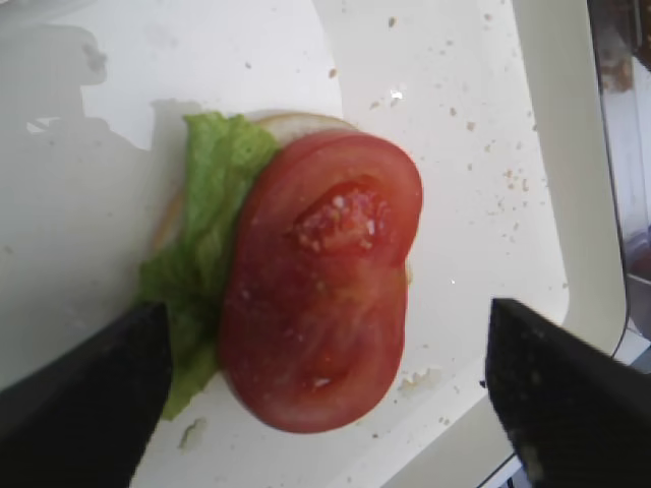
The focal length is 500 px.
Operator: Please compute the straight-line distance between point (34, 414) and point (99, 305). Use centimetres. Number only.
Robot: 7.5
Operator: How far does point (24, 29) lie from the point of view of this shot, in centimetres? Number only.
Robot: 11.8
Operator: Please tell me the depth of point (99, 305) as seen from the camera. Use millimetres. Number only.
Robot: 143
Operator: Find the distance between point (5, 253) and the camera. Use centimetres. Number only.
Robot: 12.9
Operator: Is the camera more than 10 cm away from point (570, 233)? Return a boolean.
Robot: True
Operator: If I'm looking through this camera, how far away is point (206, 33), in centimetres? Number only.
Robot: 13.7
